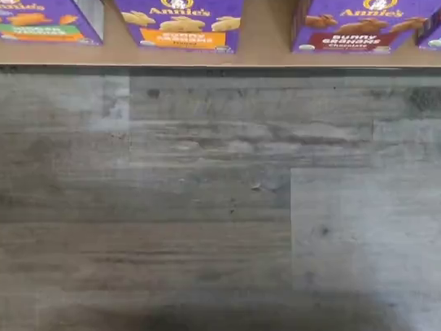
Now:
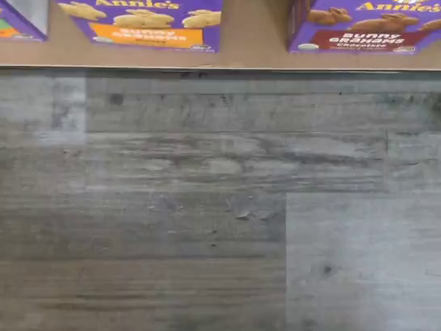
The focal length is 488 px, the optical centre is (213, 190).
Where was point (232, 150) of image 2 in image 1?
[246, 133]
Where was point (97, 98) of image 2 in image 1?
[138, 92]
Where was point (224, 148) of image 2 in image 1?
[240, 132]
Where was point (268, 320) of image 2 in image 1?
[276, 272]
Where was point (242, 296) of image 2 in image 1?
[255, 252]
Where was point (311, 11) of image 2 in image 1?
[307, 17]
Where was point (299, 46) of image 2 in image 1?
[300, 47]
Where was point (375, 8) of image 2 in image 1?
[354, 14]
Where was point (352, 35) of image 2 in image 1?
[340, 37]
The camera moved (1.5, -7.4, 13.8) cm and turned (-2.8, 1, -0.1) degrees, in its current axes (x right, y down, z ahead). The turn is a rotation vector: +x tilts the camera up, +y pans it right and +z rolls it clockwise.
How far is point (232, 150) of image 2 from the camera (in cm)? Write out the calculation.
Match in image 1: (246, 133)
Lens distortion: small
Corrected for the turn = (246, 133) rotated by (2.8, -1, 0.1) degrees = (238, 109)
Disparity in y = 109 − 150 = -41 px
Pixels from centre = 109 − 190 = -81 px
Depth = (focal length × move down − pixels from centre × move ahead) ÷ disparity = (488 × (-7.4) − (-81) × 13.8) ÷ (-41) = (-3611.2 − (-1117.8)) ÷ (-41) = -2493.4 ÷ (-41) = 60.8 cm
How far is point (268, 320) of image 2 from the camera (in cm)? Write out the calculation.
Match in image 1: (276, 272)
Lens distortion: small
Corrected for the turn = (276, 272) rotated by (2.8, -1, 0.1) degrees = (267, 248)
Disparity in y = 248 − 320 = -72 px
Pixels from centre = 248 − 190 = 58 px
Depth = (focal length × move down − pixels from centre × move ahead) ÷ disparity = (488 × (-7.4) − 58 × 13.8) ÷ (-72) = (-3611.2 − 800.4) ÷ (-72) = -4411.6 ÷ (-72) = 61.3 cm
